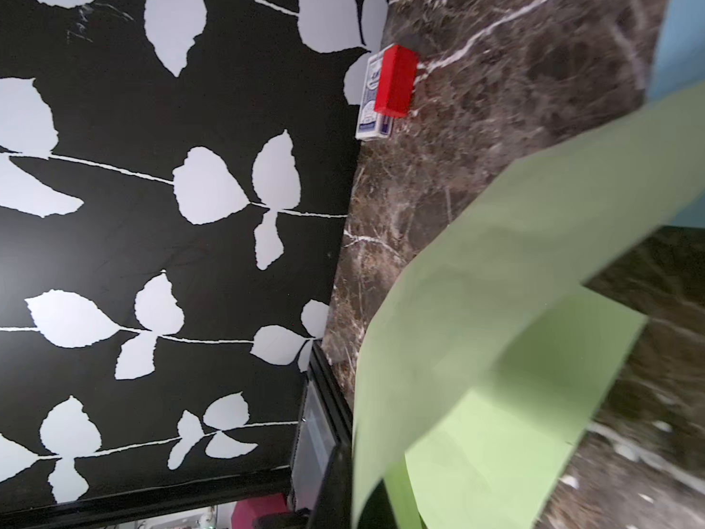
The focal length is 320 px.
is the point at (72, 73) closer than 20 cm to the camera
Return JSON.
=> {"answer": false}
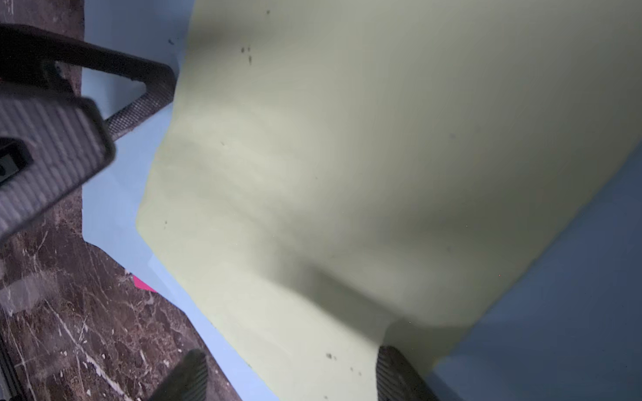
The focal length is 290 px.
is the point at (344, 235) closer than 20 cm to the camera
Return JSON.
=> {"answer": true}
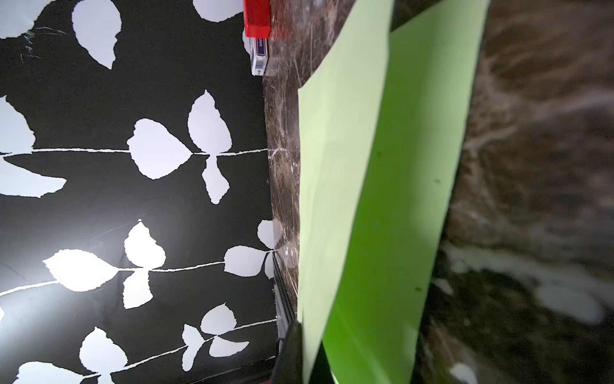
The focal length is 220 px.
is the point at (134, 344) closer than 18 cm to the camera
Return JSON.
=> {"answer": false}
